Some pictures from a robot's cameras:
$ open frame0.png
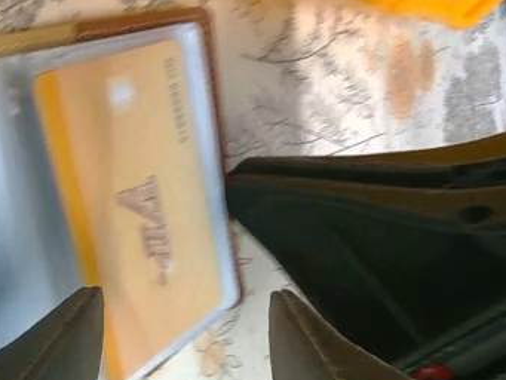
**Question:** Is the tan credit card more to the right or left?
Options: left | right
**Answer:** left

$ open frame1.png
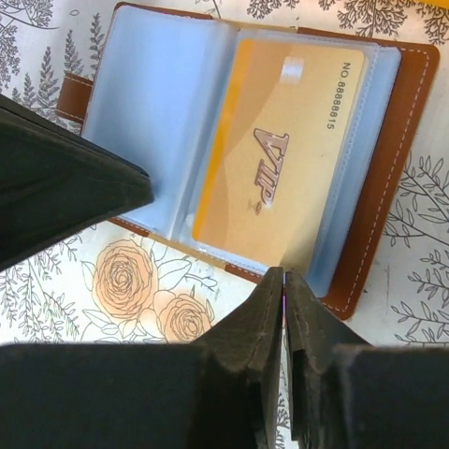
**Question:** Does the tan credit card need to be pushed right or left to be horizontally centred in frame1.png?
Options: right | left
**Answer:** left

